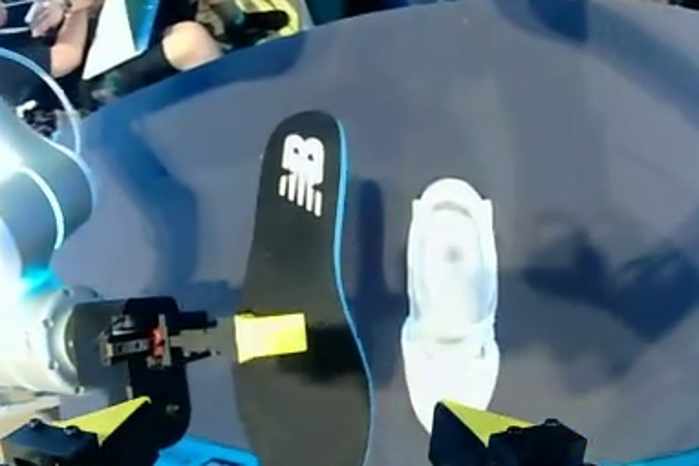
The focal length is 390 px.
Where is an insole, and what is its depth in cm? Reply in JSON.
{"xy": [304, 291], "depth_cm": 22.8}
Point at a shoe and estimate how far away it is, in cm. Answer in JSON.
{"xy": [451, 291], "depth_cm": 34.8}
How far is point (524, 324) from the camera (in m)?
0.392
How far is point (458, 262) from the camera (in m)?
0.370
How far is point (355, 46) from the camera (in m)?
0.488
